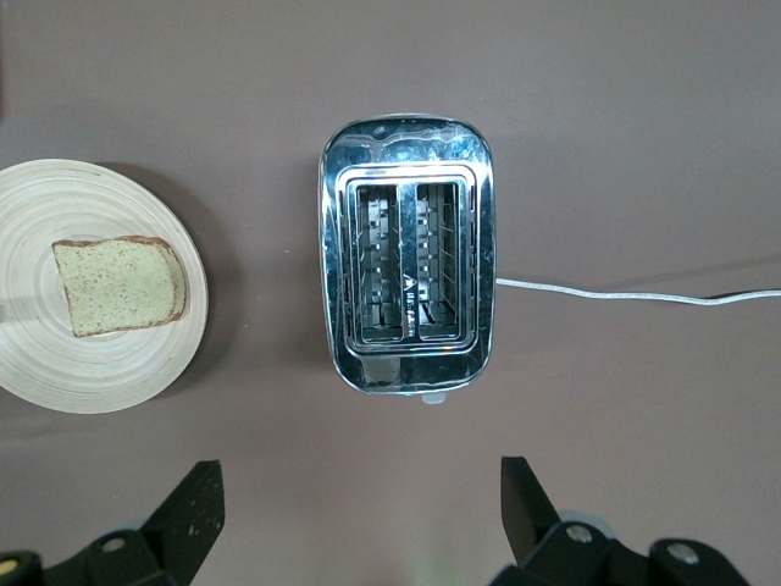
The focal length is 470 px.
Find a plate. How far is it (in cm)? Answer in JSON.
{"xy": [53, 198], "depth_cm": 53.8}
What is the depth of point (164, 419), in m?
0.625
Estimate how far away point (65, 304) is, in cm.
58.1
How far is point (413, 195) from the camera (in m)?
0.409
